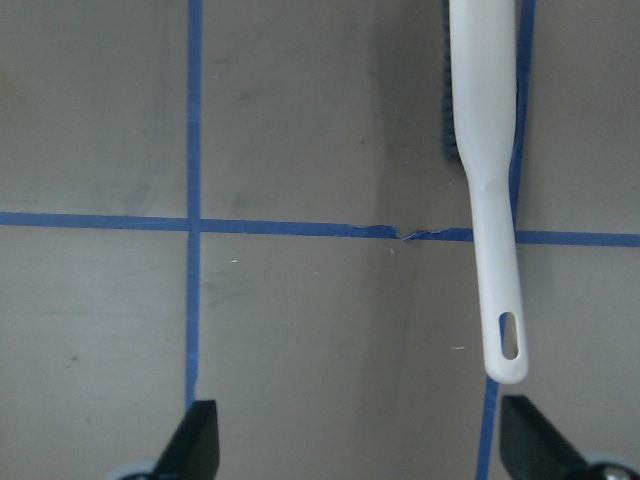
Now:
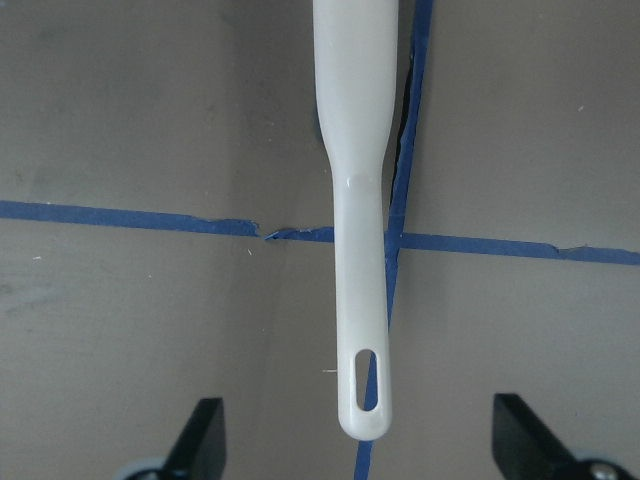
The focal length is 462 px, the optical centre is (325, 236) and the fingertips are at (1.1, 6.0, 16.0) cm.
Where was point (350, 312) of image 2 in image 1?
[492, 284]
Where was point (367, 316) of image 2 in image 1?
[506, 287]
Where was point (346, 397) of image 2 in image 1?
[492, 349]
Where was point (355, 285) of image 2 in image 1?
[494, 264]
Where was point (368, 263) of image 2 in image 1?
[503, 247]
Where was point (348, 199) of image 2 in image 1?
[484, 199]
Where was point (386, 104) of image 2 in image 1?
[510, 128]
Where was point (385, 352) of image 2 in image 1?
[521, 315]
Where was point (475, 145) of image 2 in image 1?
[572, 156]
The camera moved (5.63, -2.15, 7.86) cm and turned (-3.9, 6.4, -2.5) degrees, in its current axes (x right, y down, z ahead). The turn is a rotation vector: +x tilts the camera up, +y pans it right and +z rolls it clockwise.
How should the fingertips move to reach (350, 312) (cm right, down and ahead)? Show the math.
Same point in image 1: (492, 284)
Lens distortion: small
Corrected for the turn = (492, 284) rotated by (3.9, -6.4, 2.5) degrees = (434, 257)
Shift in x = 434 - 350 = 84 px
Pixels from centre = 434 - 325 = 109 px
Depth = (focal length * move right - pixels from centre * move ahead) / shift = (462 * 5.63 - 109 * 7.86) / 84 = (2601.06 - 856.74) / 84 = 1744.32 / 84 = 20.8 cm
Right of the camera = (x - centre x) * depth / focal length = (350 - 325) * 20.8 / 462 = 1.1 cm
Down from the camera = (y - centre y) * depth / focal length = (312 - 236) * 20.8 / 462 = 3.4 cm
From the fingertips = (right, down, depth) - fingertips = (1.1, 3.4, 20.8) - (1.1, 6.0, 16.0) = (0.0, -2.6, 4.8) cm
Between the fingers? no
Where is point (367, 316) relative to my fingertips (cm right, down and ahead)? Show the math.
Same point in image 1: (506, 287)
Lens distortion: small
Corrected for the turn = (506, 287) rotated by (3.9, -6.4, 2.5) degrees = (446, 260)
Shift in x = 446 - 367 = 79 px
Pixels from centre = 446 - 325 = 121 px
Depth = (focal length * move right - pixels from centre * move ahead) / shift = (462 * 5.63 - 121 * 7.86) / 79 = (2601.06 - 951.06) / 79 = 1650 / 79 = 20.9 cm
Right of the camera = (x - centre x) * depth / focal length = (367 - 325) * 20.9 / 462 = 1.9 cm
Down from the camera = (y - centre y) * depth / focal length = (316 - 236) * 20.9 / 462 = 3.6 cm
From the fingertips = (right, down, depth) - fingertips = (1.9, 3.6, 20.9) - (1.1, 6.0, 16.0) = (0.8, -2.4, 4.9) cm
Between the fingers? no
